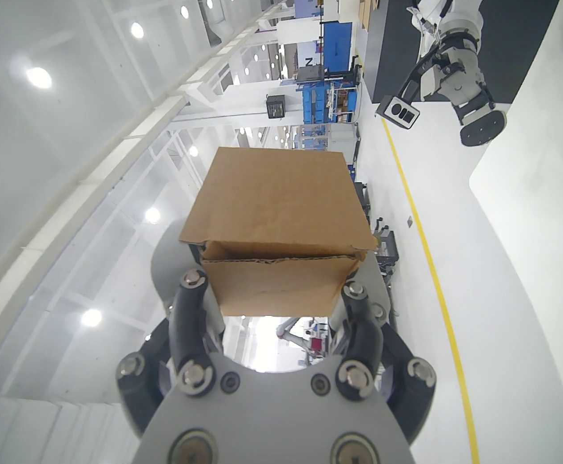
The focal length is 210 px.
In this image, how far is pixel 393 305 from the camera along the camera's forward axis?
2.928 meters

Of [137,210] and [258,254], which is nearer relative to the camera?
[258,254]

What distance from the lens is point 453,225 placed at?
69.21 inches

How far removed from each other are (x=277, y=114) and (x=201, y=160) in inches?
117.58

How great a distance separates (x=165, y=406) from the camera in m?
0.051

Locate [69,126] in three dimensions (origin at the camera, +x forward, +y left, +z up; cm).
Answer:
(410.6, 454.0, 227.1)

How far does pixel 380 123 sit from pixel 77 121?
6293 millimetres

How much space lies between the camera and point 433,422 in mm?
1745

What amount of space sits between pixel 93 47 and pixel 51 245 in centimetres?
437.8

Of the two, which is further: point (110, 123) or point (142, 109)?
point (142, 109)

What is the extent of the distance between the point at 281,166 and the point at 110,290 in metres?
6.488

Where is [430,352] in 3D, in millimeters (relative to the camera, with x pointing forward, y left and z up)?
(1953, -1417, -1149)

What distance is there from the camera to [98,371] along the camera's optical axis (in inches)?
176.69

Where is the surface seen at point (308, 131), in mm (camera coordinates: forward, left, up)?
(6282, -788, 2971)

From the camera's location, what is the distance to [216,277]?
0.336 ft

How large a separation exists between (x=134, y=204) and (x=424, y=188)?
21.236 feet

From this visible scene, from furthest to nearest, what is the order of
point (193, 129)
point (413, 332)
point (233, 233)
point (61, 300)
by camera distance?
point (193, 129), point (61, 300), point (413, 332), point (233, 233)

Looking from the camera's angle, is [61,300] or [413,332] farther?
[61,300]

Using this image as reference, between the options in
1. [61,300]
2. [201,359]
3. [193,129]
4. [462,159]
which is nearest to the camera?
[201,359]

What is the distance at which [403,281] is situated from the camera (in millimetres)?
2695

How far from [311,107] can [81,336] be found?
837.7cm

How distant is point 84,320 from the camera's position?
431.2cm

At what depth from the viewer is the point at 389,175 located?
333.5 cm
